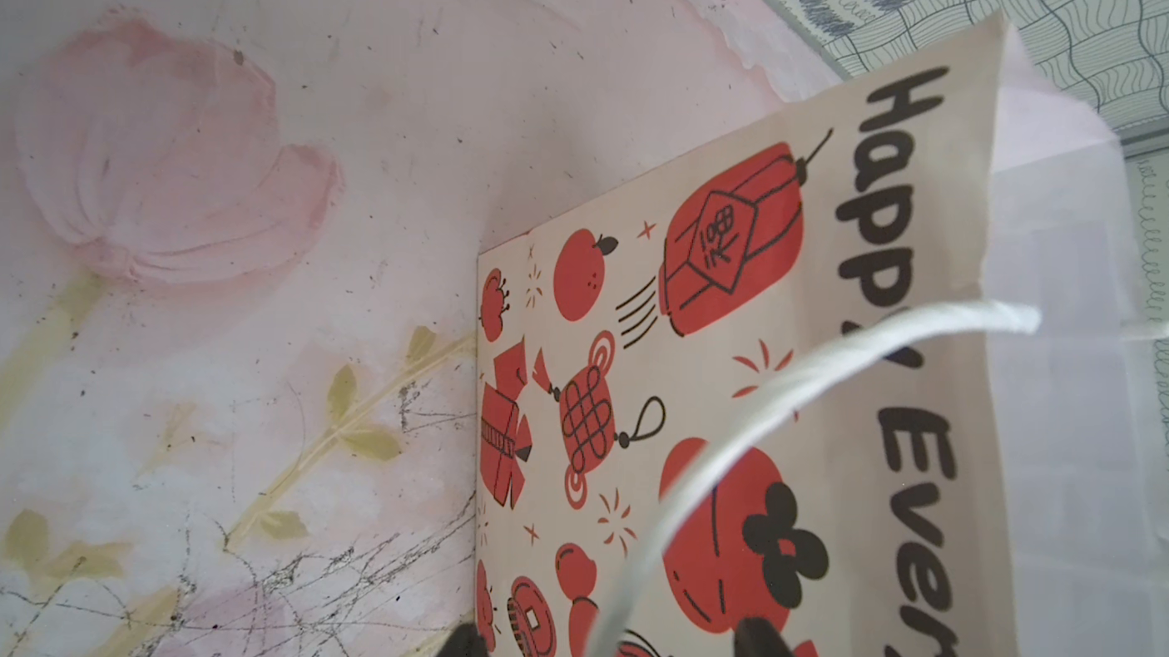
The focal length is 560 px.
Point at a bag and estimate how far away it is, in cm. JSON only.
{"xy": [858, 526], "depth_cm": 13.2}
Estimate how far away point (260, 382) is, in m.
0.25
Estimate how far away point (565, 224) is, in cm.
25.1
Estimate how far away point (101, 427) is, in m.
0.22
